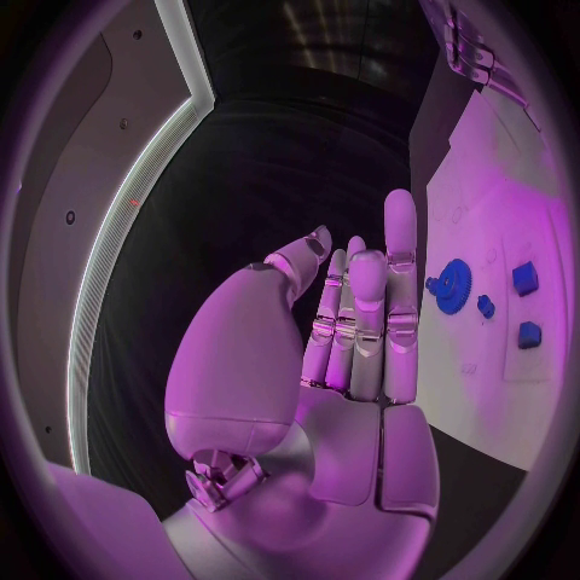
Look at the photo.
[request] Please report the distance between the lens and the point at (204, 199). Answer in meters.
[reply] 0.878 m
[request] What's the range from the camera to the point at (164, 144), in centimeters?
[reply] 108.3 cm
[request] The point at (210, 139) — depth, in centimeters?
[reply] 104.9 cm
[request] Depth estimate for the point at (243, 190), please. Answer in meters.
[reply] 0.833 m
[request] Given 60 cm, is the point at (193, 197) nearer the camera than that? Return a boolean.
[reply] False
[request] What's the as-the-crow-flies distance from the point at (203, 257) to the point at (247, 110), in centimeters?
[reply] 113.8 cm
